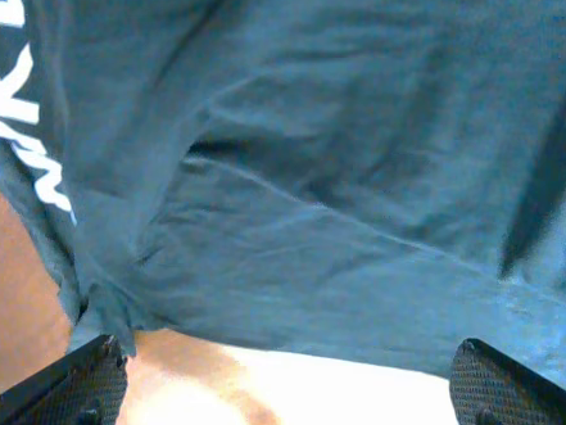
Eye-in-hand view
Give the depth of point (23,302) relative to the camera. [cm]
62 cm.
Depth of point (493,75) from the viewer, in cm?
22 cm.
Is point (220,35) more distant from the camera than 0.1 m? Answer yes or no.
Yes.
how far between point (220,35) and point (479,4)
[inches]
6 in.
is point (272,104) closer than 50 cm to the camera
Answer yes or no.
Yes.
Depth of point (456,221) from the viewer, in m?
0.27 m.
